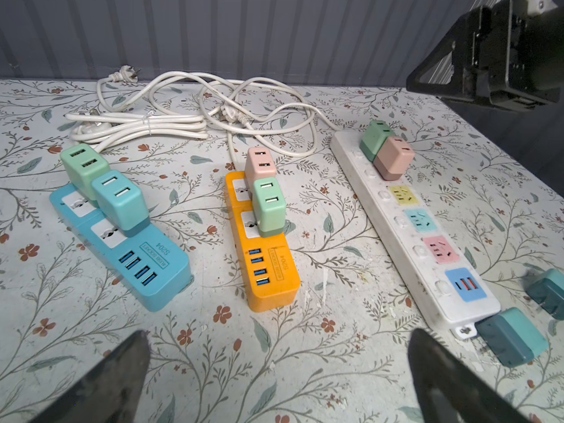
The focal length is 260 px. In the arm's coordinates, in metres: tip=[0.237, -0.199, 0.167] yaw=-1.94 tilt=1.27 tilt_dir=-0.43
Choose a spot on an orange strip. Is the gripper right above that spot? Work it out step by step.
Orange strip: pixel (268, 281)
Going straight down, the gripper lands at: (241, 418)
Offset right in the picture ≈ 0.016 m
Offset up in the picture ≈ 0.093 m
Picture right, in the arm's axes = (cos(yaw), sin(yaw)) = (cos(-1.94), sin(-1.94)) = (-0.361, -0.933)
Picture up, in the arm's axes = (-sin(yaw), cos(yaw)) = (0.933, -0.361)
Move = offset right × picture right + offset up × picture up = 0.016 × (-0.361, -0.933) + 0.093 × (0.933, -0.361) = (0.081, -0.049) m
Target = tip + move = (0.237, -0.199) + (0.081, -0.049) = (0.318, -0.248) m
Length of the move = √(0.081² + (-0.049)²) = 0.095 m
Lined up (within 0.02 m)? 0.095 ≥ 0.02, so no
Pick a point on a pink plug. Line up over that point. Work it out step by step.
Pink plug: pixel (392, 158)
Going straight down, the gripper lands at: (241, 418)
Offset right in the picture ≈ 0.178 m
Offset up in the picture ≈ 0.254 m
Picture right, in the arm's axes = (cos(yaw), sin(yaw)) = (cos(-1.94), sin(-1.94)) = (-0.361, -0.933)
Picture up, in the arm's axes = (-sin(yaw), cos(yaw)) = (0.933, -0.361)
Move = offset right × picture right + offset up × picture up = 0.178 × (-0.361, -0.933) + 0.254 × (0.933, -0.361) = (0.173, -0.258) m
Target = tip + move = (0.237, -0.199) + (0.173, -0.258) = (0.410, -0.457) m
Length of the move = √(0.173² + (-0.258)²) = 0.311 m
Lined up to begin with (within 0.02 m)? 0.311 ≥ 0.02, so no
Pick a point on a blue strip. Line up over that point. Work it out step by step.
Blue strip: pixel (147, 269)
Going straight down, the gripper lands at: (241, 418)
Offset right in the picture ≈ -0.096 m
Offset up in the picture ≈ 0.095 m
Picture right, in the arm's axes = (cos(yaw), sin(yaw)) = (cos(-1.94), sin(-1.94)) = (-0.361, -0.933)
Picture up, in the arm's axes = (-sin(yaw), cos(yaw)) = (0.933, -0.361)
Move = offset right × picture right + offset up × picture up = -0.096 × (-0.361, -0.933) + 0.095 × (0.933, -0.361) = (0.123, 0.055) m
Target = tip + move = (0.237, -0.199) + (0.123, 0.055) = (0.360, -0.144) m
Length of the move = √(0.123² + 0.055²) = 0.135 m
Lined up to begin with (within 0.02 m)? 0.135 ≥ 0.02, so no
